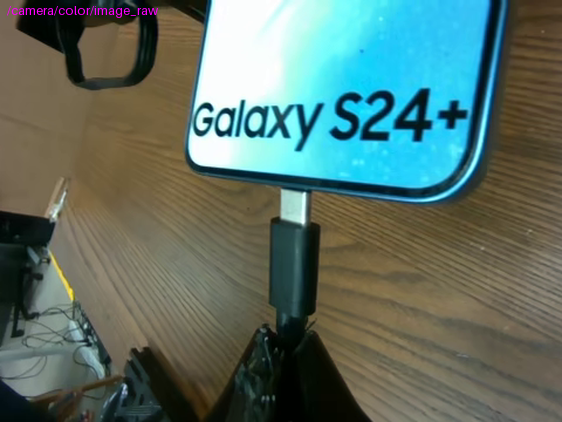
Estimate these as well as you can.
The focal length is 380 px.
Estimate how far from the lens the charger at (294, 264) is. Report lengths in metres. Somewhere near 0.087 meters.
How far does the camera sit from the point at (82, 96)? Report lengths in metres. Depth: 0.659 meters.
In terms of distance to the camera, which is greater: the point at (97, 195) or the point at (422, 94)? The point at (97, 195), by depth.
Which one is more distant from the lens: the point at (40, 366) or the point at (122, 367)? That would be the point at (40, 366).
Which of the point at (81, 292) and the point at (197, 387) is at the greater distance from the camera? The point at (81, 292) lies farther out.
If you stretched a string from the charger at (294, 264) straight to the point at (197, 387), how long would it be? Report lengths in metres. It comes to 0.310 meters.
